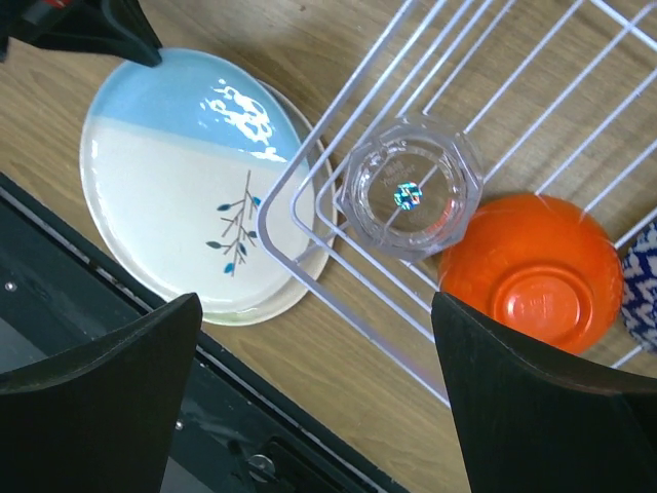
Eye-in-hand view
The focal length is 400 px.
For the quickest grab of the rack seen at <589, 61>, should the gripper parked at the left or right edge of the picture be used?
right
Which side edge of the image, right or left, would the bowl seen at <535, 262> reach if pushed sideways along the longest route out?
left
